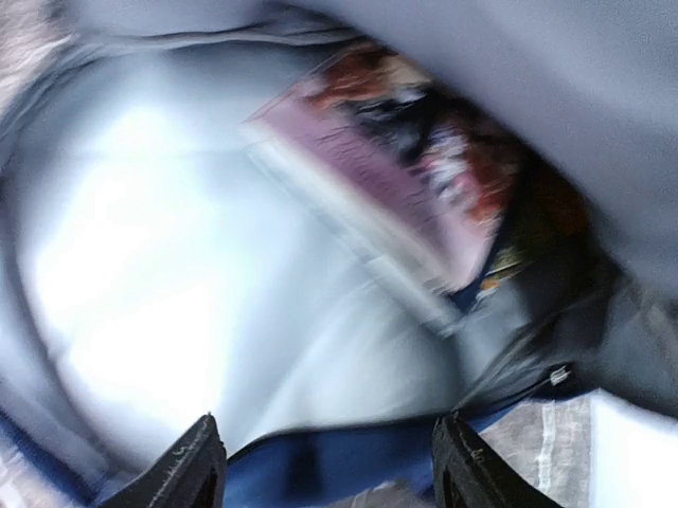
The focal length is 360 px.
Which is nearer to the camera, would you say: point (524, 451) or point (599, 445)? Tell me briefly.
Closer: point (524, 451)
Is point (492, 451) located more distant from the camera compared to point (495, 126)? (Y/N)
N
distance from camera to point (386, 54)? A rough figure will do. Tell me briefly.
Depth: 19 cm.
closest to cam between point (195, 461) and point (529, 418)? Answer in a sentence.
Point (195, 461) sits closer.
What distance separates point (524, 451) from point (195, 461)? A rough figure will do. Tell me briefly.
Roughly 38 cm.
